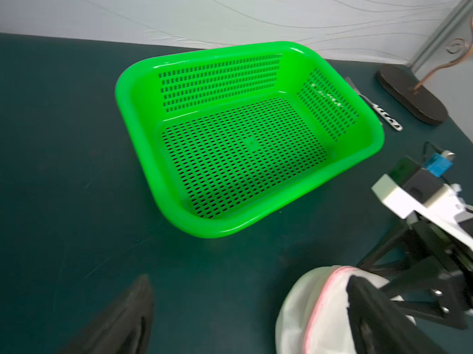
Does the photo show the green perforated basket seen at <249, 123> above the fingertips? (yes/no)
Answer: Yes
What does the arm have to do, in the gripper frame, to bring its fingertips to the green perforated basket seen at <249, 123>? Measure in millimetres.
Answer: Left 3 millimetres, down 51 millimetres, forward 356 millimetres
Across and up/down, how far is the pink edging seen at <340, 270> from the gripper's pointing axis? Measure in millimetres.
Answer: Right 101 millimetres, down 133 millimetres
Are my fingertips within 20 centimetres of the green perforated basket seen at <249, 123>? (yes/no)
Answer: No
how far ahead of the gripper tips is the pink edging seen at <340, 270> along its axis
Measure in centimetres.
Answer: 11.7 centimetres
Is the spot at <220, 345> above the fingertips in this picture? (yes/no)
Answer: No
